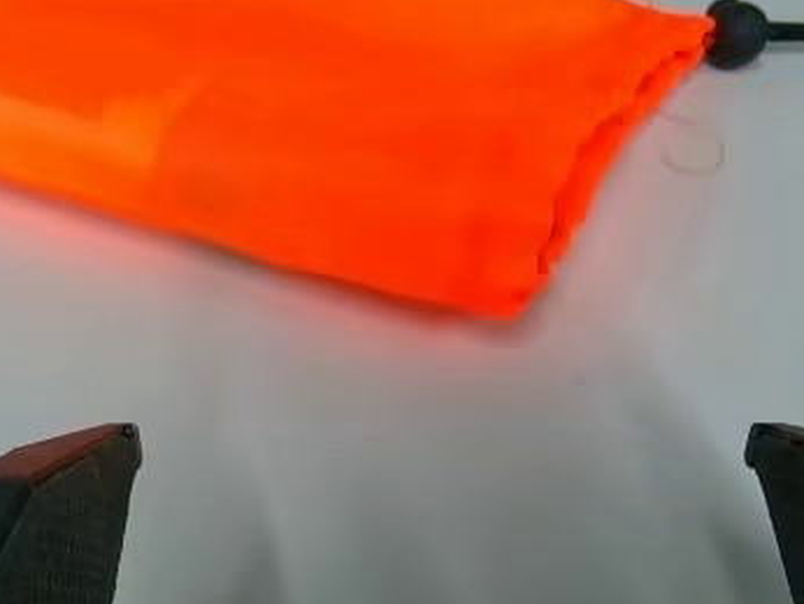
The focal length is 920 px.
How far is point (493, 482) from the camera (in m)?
0.151
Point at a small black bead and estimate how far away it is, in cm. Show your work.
Location: (742, 26)
Edge pixels: (735, 69), (738, 2)
Span in pixels = sqrt((738 - 735)**2 + (69 - 2)**2) = 67 px
Real span ~ 1.8 cm
Depth = focal length * real span / span in pixels = 920 * 1.8 / 67 = 24.7 cm
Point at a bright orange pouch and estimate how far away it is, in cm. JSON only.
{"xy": [328, 142], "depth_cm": 19.0}
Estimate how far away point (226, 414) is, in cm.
16.6
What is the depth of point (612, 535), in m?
0.142
